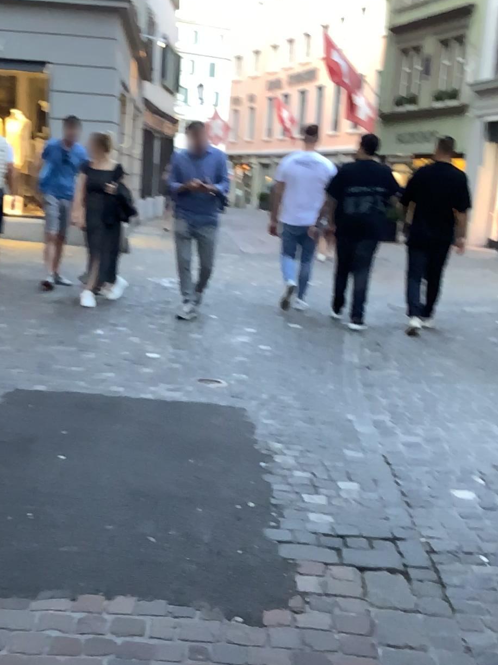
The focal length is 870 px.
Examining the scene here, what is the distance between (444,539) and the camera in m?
3.18

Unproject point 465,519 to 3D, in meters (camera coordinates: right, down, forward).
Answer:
(0.83, 0.72, 3.38)

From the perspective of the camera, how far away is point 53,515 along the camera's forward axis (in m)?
3.04

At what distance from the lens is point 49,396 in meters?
4.54

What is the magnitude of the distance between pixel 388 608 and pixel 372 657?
30 centimetres

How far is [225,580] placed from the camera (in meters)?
2.70

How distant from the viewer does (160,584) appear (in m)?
2.63

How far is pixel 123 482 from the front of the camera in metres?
3.43

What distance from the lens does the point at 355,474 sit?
12.5 ft

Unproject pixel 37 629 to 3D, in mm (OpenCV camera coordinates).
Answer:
(-568, 798, 2287)

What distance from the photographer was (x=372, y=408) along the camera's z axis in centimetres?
488

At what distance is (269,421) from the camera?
14.7ft

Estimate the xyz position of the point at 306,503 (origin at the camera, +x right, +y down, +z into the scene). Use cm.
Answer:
(23, 67, 342)
